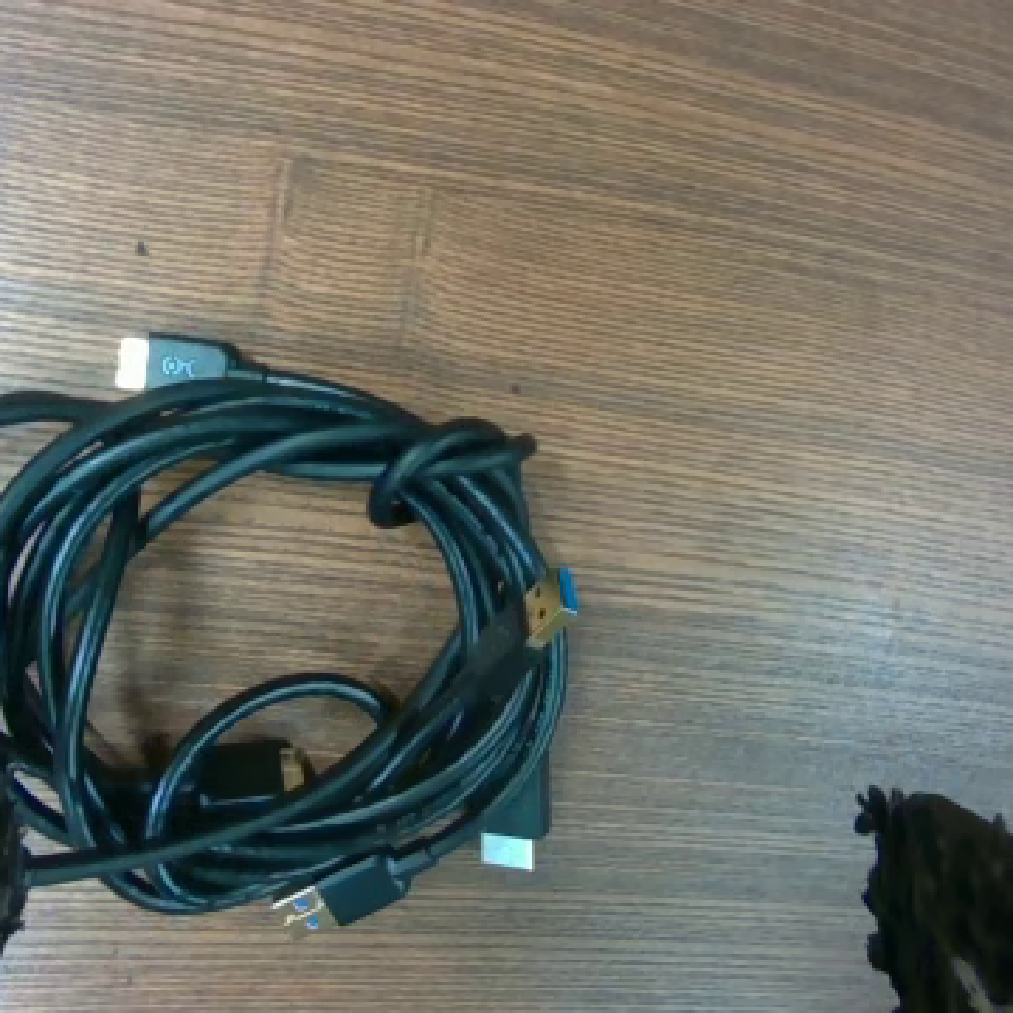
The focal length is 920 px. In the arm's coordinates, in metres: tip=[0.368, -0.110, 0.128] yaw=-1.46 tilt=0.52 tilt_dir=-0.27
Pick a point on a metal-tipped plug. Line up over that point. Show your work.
Metal-tipped plug: pixel (144, 358)
Going straight down, the gripper lands at: (347, 654)
Error right in the image ≈ -0.051 m
Error up in the image ≈ 0.073 m
Image right, in the arm's axes = (cos(yaw), sin(yaw)) = (cos(-1.46), sin(-1.46)) = (0.111, -0.994)
Image up, in the arm's axes = (-sin(yaw), cos(yaw)) = (0.994, 0.111)
Move = error right × image right + error up × image up = -0.051 × (0.111, -0.994) + 0.073 × (0.994, 0.111) = (0.067, 0.059) m
New position = tip + move = (0.368, -0.110) + (0.067, 0.059) = (0.435, -0.051) m
Length of the move = √(0.067² + 0.059²) = 0.089 m
Already lined up (within 0.02 m)? 0.089 ≥ 0.02, so no
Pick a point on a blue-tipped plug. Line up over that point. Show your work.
Blue-tipped plug: pixel (544, 597)
Going straight down, the gripper lands at: (347, 654)
Error right in the image ≈ 0.041 m
Error up in the image ≈ 0.017 m
Image right, in the arm's axes = (cos(yaw), sin(yaw)) = (cos(-1.46), sin(-1.46)) = (0.111, -0.994)
Image up, in the arm's axes = (-sin(yaw), cos(yaw)) = (0.994, 0.111)
Move = error right × image right + error up × image up = 0.041 × (0.111, -0.994) + 0.017 × (0.994, 0.111) = (0.021, -0.039) m
New position = tip + move = (0.368, -0.110) + (0.021, -0.039) = (0.389, -0.149) m
Length of the move = √(0.021² + (-0.039)²) = 0.044 m
Already lined up (within 0.02 m)? 0.044 ≥ 0.02, so no
